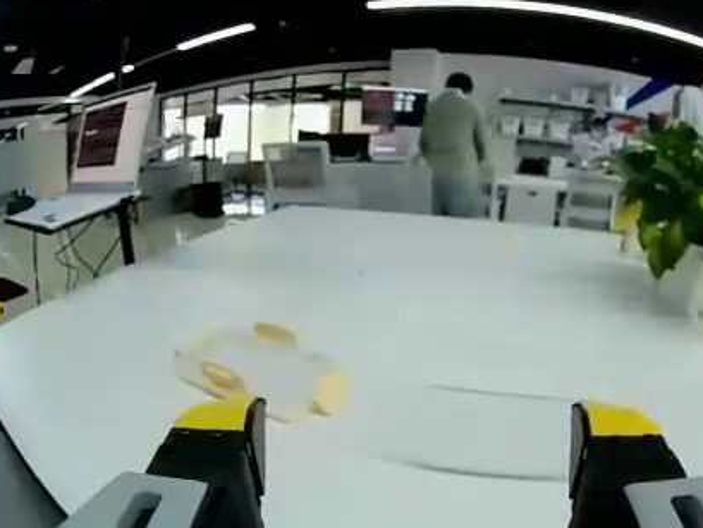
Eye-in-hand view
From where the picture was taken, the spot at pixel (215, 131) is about 516.6 centimetres away.
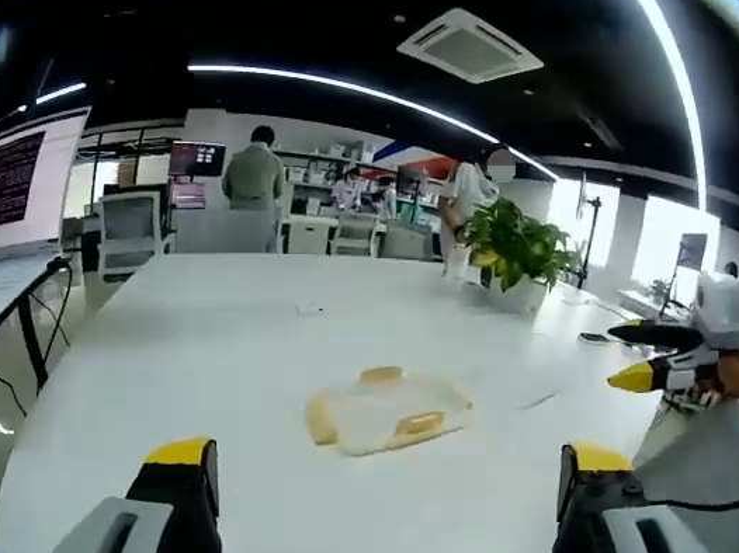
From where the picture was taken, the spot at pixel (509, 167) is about 188.4 centimetres away.
